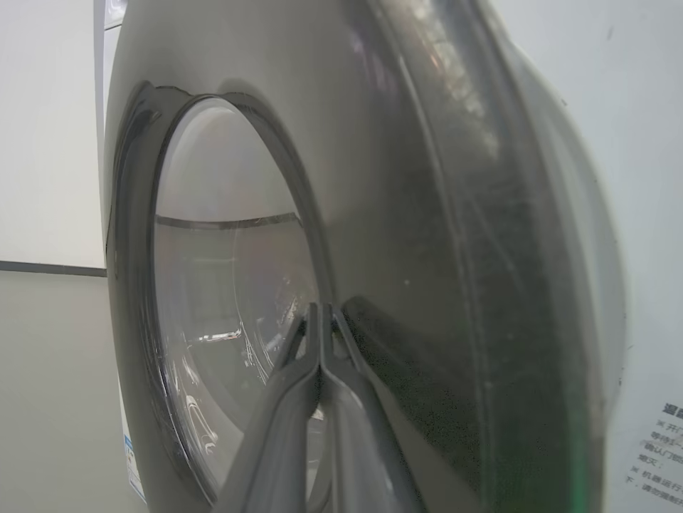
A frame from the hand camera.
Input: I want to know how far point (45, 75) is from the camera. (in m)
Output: 1.02 m
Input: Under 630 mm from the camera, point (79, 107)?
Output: no
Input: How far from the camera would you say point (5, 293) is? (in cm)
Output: 106 cm
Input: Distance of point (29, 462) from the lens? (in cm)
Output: 53 cm
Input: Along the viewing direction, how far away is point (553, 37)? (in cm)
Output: 14 cm
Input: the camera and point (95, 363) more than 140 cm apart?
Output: no
